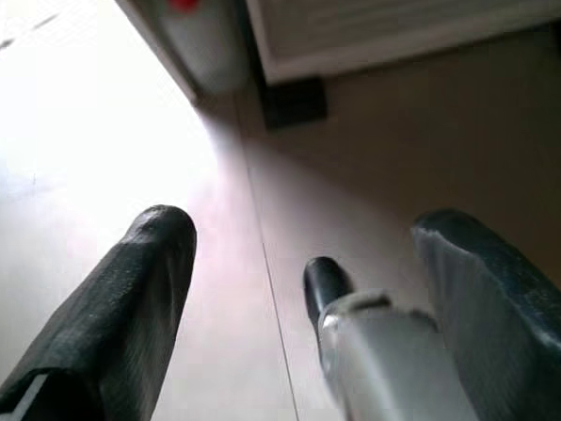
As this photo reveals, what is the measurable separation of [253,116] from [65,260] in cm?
41.1

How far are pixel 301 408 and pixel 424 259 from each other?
58.6 cm

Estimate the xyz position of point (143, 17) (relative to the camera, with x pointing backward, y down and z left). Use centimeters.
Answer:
(-47.0, -23.5, 16.7)

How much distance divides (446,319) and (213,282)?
22.96 inches

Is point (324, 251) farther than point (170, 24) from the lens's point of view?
Yes

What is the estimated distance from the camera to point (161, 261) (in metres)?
0.074

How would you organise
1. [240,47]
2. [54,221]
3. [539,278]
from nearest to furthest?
[539,278], [240,47], [54,221]

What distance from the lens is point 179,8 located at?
0.486m

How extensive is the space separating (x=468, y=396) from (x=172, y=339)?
6.2 cm

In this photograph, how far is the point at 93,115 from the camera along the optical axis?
2.338ft

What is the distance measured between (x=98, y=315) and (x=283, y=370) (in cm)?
60.1

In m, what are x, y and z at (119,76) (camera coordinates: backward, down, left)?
(-0.720, -0.249, 0.302)

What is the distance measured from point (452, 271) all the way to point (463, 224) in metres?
0.012

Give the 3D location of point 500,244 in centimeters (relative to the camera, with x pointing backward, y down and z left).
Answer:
(-7.4, 0.7, -4.2)

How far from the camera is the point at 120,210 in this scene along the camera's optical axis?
675mm

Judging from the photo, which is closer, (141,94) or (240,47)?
(240,47)

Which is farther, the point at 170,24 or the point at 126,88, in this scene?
the point at 126,88

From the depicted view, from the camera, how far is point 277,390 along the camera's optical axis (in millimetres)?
605

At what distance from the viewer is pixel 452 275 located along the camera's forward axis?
0.079 m

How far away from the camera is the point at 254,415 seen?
59.9 centimetres

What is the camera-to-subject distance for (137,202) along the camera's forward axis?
2.219 feet

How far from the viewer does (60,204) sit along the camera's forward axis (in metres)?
0.691

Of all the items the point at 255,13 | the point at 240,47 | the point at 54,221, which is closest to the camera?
the point at 255,13
